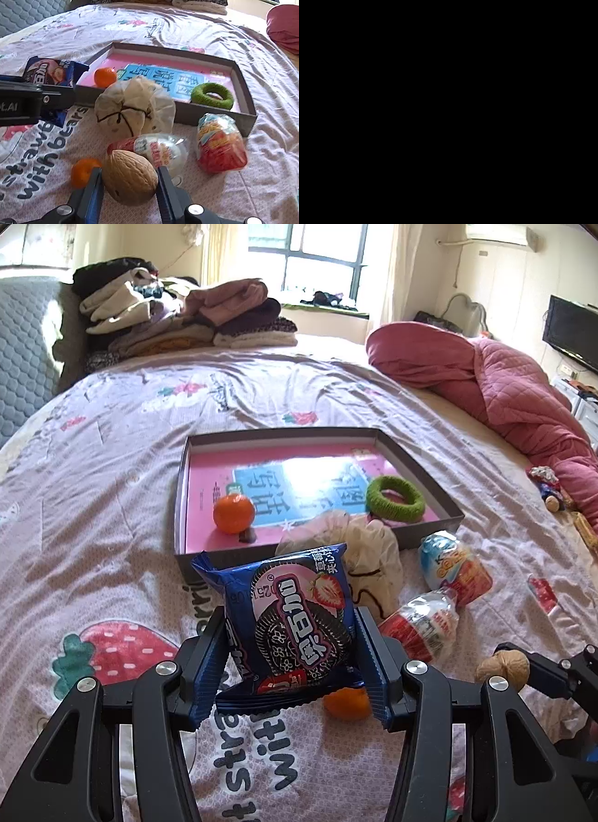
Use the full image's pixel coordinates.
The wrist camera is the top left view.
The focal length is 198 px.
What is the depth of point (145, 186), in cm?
9.6
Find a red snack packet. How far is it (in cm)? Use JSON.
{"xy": [219, 142], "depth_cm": 18.4}
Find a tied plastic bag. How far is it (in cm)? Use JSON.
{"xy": [135, 106], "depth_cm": 21.8}
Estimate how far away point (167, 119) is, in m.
0.226
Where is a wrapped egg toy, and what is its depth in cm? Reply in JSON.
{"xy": [158, 149], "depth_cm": 16.9}
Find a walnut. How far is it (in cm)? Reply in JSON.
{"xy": [129, 176], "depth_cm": 9.7}
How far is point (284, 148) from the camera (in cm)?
23.1
